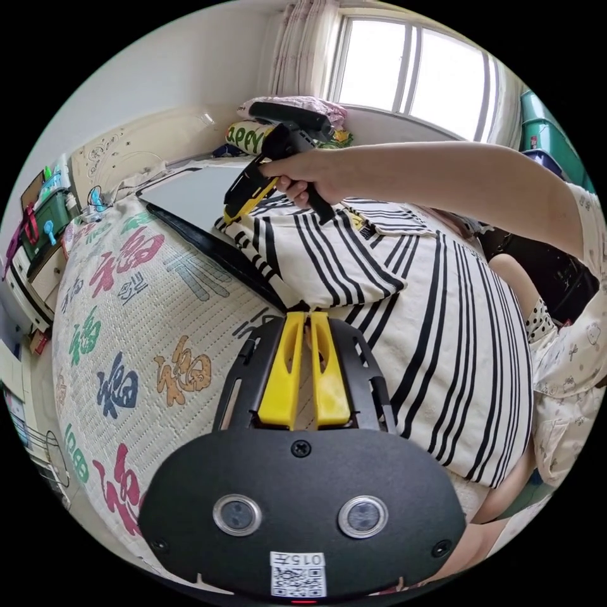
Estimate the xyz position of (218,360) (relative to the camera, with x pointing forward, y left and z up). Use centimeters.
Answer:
(17.3, 9.3, -5.4)

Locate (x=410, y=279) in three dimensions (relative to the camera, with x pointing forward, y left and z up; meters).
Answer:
(0.269, -0.180, 0.053)

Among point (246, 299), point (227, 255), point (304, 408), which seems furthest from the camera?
point (227, 255)

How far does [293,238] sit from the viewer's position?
28.5 cm

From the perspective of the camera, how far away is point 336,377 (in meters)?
0.077

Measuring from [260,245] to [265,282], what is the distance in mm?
65

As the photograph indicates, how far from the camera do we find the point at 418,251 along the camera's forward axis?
32.9 cm

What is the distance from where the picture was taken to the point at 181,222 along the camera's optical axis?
0.339m

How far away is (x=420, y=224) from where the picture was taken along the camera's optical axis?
1.370 ft

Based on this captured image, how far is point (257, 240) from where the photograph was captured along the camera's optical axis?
0.257 m

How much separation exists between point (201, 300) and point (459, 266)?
54.7 centimetres

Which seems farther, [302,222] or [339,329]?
[302,222]

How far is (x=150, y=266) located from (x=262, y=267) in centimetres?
23.7

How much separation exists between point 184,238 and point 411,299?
437 mm

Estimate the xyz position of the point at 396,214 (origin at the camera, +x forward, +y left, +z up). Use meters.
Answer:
(0.427, -0.261, 0.272)

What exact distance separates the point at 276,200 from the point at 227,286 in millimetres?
295

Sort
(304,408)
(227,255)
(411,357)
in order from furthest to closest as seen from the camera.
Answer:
(227,255)
(411,357)
(304,408)

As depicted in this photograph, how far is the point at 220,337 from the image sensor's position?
0.190 m

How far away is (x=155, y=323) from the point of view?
0.189 m

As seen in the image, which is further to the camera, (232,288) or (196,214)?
(196,214)

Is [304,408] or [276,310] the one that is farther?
[276,310]

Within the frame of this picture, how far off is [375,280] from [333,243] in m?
0.101

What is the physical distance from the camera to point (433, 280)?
0.278 m
